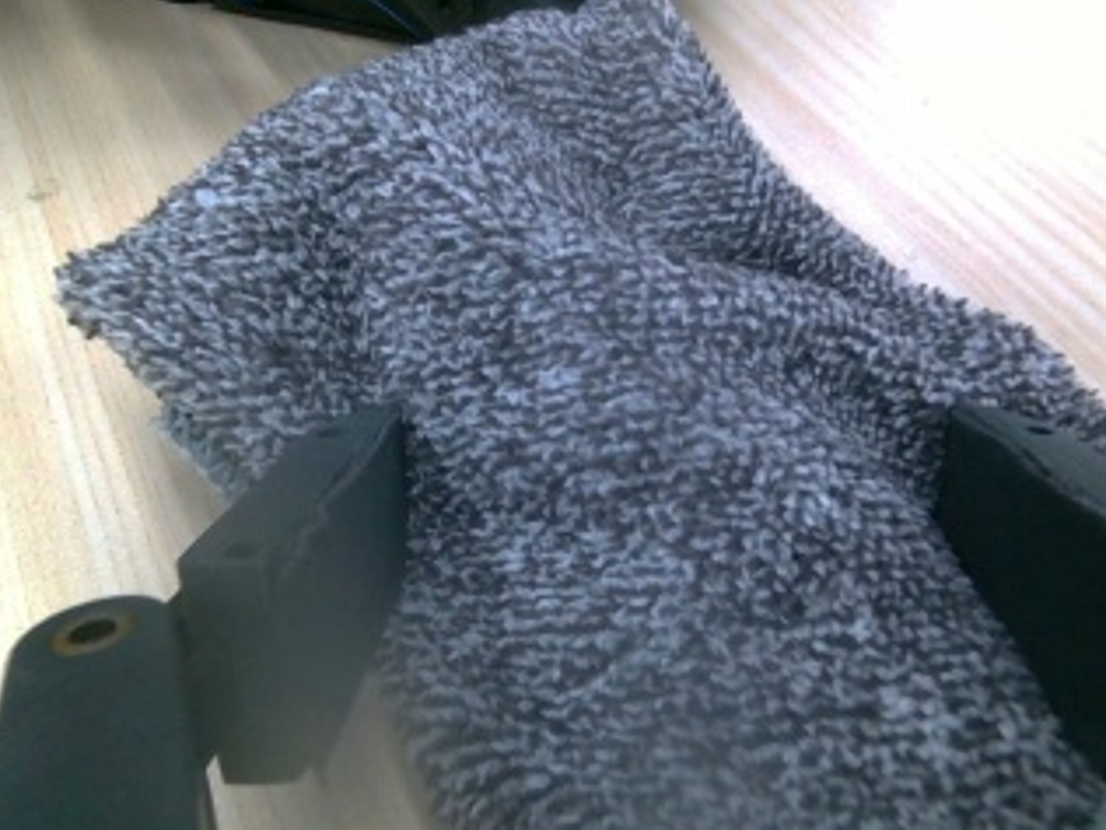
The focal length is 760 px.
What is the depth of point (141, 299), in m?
0.090
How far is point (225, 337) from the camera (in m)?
0.091
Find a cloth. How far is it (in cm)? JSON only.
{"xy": [673, 481], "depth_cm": 8.4}
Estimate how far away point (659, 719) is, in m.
0.074
